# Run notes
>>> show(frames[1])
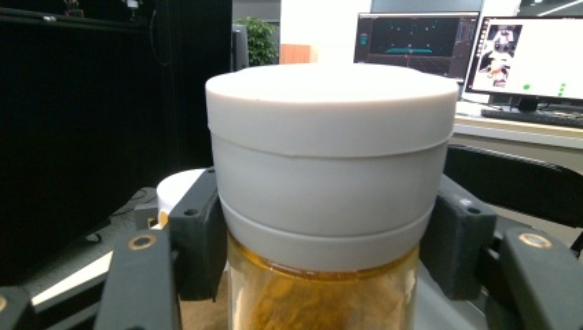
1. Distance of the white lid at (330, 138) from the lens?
0.056 m
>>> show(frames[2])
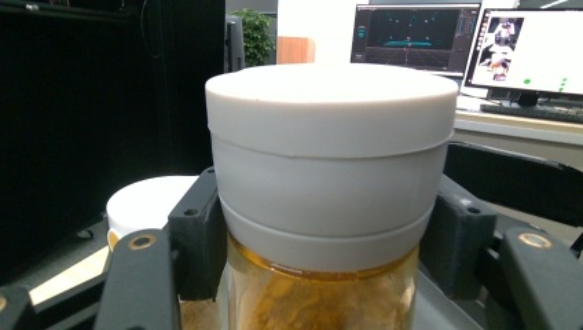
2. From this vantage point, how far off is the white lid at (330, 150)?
0.057 m
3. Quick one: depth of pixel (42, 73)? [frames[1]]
1.048 m
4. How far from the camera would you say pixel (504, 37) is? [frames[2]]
1.354 m
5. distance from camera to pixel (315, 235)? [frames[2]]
0.065 m
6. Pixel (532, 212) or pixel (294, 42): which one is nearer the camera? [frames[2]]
pixel (532, 212)
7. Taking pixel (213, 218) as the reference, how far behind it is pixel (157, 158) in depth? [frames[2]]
1.537 m
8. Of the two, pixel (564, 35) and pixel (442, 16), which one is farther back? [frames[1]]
pixel (442, 16)
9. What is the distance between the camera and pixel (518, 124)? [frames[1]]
1.272 m
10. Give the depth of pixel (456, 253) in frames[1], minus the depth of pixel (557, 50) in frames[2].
-1.196 m
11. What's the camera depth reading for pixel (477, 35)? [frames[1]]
1.431 m
